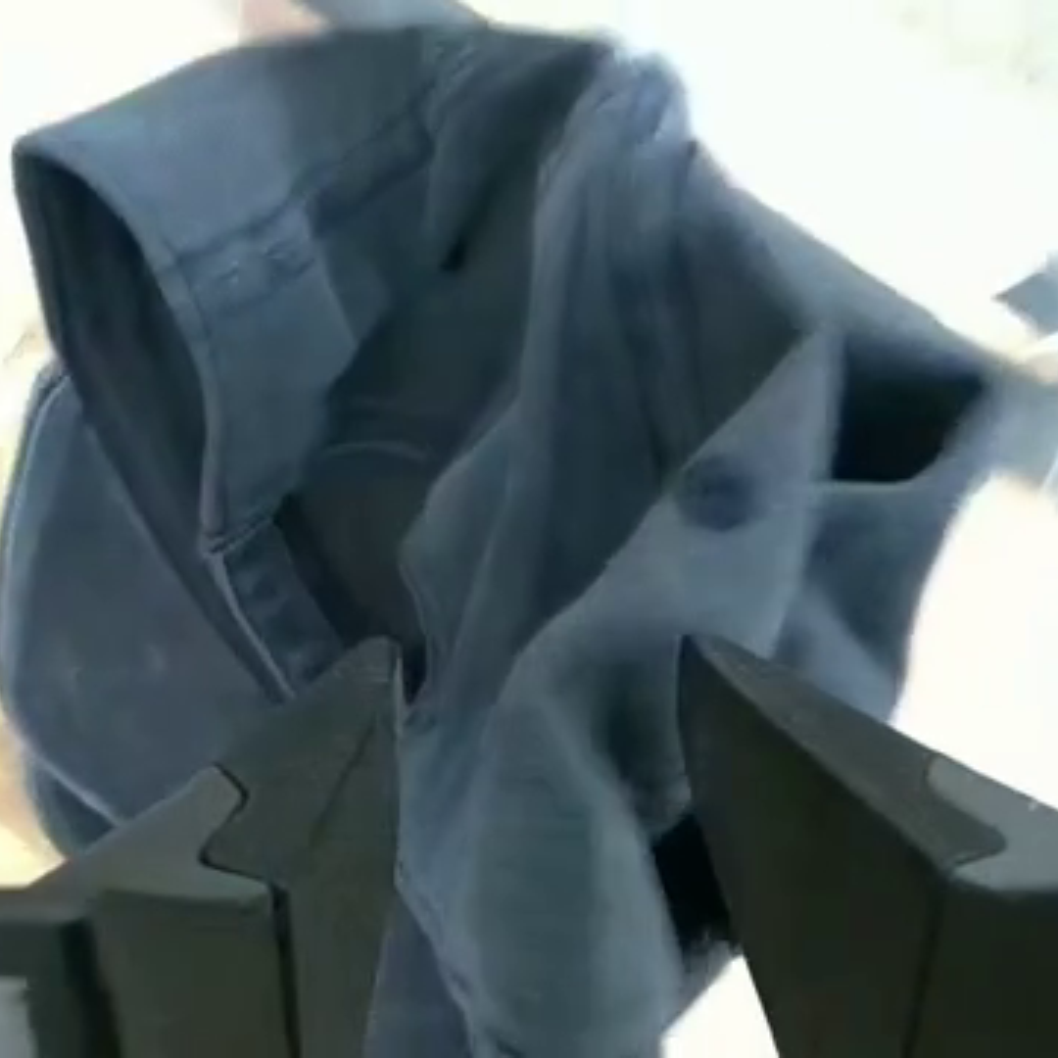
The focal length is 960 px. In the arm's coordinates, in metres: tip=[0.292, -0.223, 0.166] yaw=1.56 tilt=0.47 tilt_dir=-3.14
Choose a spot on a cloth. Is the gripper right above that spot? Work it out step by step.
Cloth: pixel (365, 280)
Going straight down, the gripper lands at: (554, 678)
Gap right in the picture ~ -0.029 m
Gap up in the picture ~ 0.068 m
Picture right, in the arm's axes = (cos(yaw), sin(yaw)) = (cos(1.56), sin(1.56)) = (0.011, 1.000)
Picture up, in the arm's axes = (-sin(yaw), cos(yaw)) = (-1.000, 0.011)
Move = gap right * picture right + gap up * picture up = -0.029 * (0.011, 1.000) + 0.068 * (-1.000, 0.011) = (-0.068, -0.028) m
New position = tip + move = (0.292, -0.223) + (-0.068, -0.028) = (0.224, -0.251) m
Distance to move = sqrt((-0.068)**2 + (-0.028)**2) = 0.074 m
Lined up (within 0.02 m)? 0.074 >= 0.02, so no
